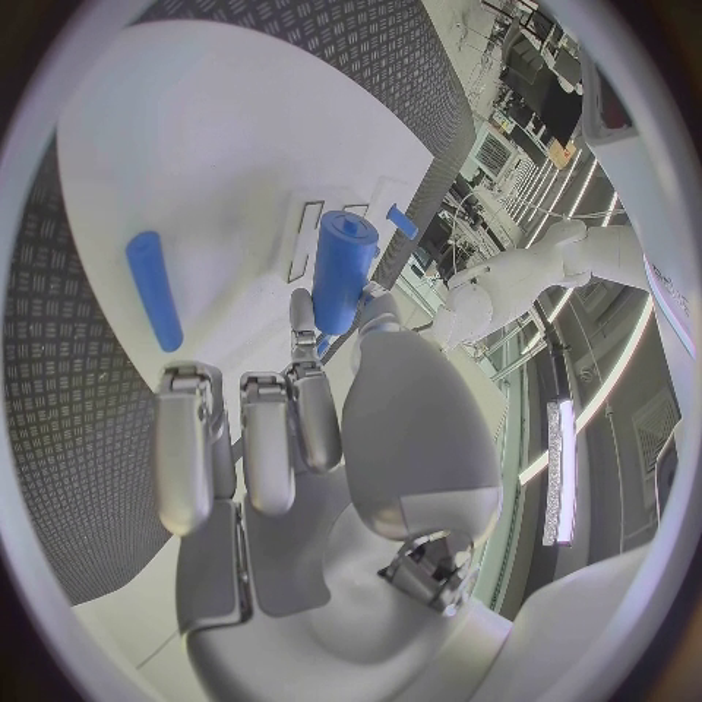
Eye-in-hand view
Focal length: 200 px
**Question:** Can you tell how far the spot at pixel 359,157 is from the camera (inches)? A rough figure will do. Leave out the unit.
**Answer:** 5

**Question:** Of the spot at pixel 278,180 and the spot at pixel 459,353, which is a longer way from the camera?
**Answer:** spot at pixel 459,353

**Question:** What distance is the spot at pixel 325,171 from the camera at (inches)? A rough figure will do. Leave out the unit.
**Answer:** 4

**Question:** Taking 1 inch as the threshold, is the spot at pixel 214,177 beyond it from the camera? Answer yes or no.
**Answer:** yes

